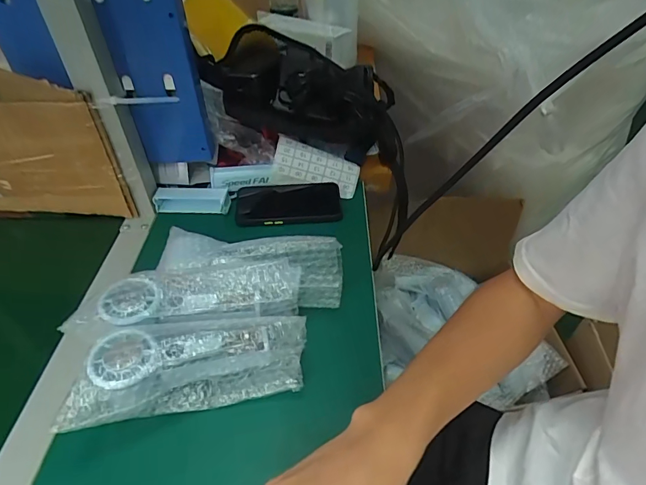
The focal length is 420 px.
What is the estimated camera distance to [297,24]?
2.629 feet

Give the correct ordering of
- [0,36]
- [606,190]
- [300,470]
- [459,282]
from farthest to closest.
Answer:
[459,282]
[0,36]
[606,190]
[300,470]

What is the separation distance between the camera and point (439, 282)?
99.2cm

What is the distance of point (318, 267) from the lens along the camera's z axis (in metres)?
0.430

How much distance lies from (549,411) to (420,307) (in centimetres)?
54.7

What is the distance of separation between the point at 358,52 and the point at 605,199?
732mm

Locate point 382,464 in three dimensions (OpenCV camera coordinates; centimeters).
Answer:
(3.8, 14.4, 27.2)

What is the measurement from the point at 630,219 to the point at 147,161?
21.37 inches

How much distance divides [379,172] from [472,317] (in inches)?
13.25

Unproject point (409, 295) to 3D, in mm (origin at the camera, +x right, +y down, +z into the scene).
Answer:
(207, 128, 1007)

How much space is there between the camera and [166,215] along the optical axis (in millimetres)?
592

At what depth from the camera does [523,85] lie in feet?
2.239

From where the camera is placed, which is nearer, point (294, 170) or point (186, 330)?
point (186, 330)

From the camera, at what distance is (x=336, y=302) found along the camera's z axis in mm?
465

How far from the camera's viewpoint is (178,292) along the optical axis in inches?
16.08

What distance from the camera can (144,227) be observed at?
1.896 feet

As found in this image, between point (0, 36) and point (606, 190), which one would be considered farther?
point (0, 36)

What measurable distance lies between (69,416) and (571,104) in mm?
804

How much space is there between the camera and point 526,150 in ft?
2.881

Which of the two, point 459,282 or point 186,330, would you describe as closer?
point 186,330

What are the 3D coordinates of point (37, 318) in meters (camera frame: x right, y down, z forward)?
(-0.465, 0.124, 0.684)

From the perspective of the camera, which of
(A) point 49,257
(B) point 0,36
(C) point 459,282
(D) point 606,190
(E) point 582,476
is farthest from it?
(C) point 459,282

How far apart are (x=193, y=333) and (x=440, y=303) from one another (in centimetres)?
70.9
